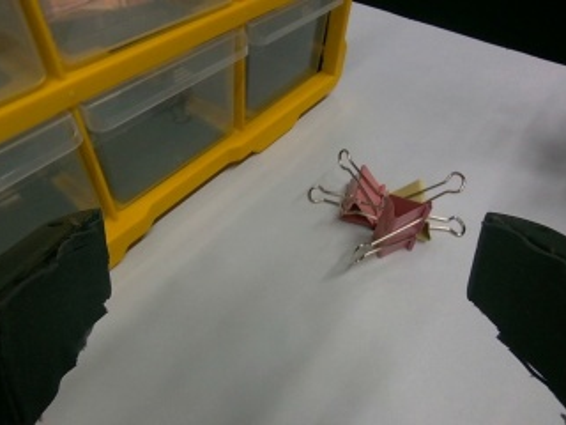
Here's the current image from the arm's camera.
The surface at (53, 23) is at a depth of 15.0 cm.
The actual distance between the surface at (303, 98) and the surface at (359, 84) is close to 10.0 cm.
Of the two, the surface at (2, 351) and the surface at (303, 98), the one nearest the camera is the surface at (2, 351).
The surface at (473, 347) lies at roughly 22.7 cm from the camera.
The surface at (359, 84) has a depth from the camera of 40.9 cm.
